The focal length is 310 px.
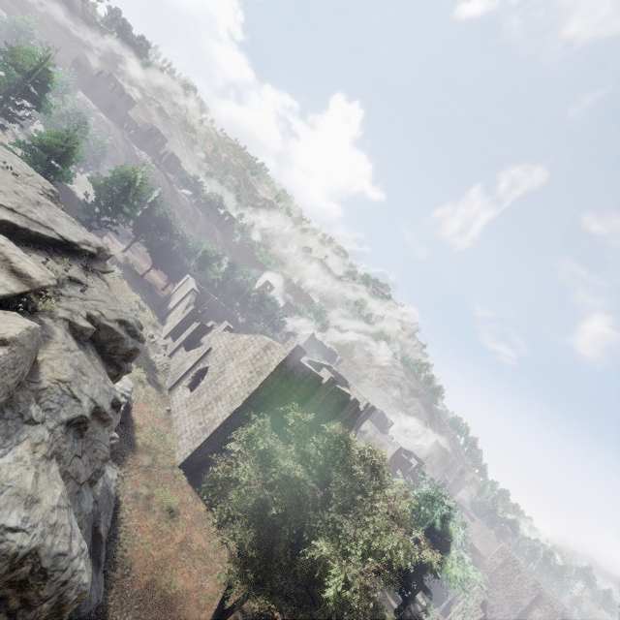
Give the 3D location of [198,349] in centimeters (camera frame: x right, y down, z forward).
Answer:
(-1164, 408, 3225)

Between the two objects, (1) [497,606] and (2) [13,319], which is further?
(1) [497,606]

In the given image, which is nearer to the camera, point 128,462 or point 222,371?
point 128,462

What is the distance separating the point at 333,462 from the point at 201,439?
11.8m

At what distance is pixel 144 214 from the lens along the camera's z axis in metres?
49.5

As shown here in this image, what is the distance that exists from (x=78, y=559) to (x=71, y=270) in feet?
25.2

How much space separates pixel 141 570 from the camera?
1477cm

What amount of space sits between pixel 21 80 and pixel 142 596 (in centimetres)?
3994

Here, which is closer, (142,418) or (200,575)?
(200,575)

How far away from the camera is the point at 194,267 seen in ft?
174

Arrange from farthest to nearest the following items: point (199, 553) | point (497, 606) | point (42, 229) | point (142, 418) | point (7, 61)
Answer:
point (497, 606) > point (7, 61) > point (142, 418) > point (199, 553) > point (42, 229)

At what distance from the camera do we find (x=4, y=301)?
618cm

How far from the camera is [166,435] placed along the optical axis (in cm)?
2453

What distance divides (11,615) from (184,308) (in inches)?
1550

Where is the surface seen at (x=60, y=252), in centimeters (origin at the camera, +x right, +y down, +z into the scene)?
(-790, -183, 982)

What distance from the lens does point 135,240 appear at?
52938 millimetres

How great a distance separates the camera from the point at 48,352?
6.20 metres

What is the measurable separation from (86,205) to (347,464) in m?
35.4

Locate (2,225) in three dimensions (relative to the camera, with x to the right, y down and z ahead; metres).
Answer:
(-7.58, -2.09, 7.64)

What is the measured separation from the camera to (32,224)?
8656 millimetres

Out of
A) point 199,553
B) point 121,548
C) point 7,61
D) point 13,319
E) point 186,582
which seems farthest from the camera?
point 7,61

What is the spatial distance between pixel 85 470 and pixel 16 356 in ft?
9.40

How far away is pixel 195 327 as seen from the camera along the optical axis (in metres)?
34.8
